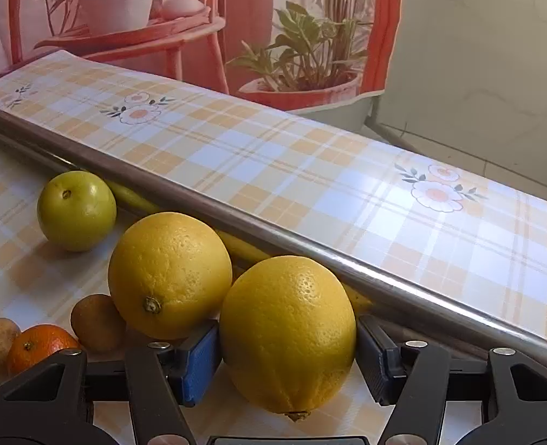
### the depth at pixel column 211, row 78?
Pixel column 211, row 78 sits about 822 millimeters away.

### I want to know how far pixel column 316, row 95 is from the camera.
About 983 millimeters from the camera.

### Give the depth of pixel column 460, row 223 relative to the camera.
I'd say 251 millimeters.

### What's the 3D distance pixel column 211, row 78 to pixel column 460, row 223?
That's roughly 698 millimeters.

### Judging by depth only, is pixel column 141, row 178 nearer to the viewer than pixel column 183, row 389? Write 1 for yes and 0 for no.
0

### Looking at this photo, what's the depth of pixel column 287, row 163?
298 millimeters.

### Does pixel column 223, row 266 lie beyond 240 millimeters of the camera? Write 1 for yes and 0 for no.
0

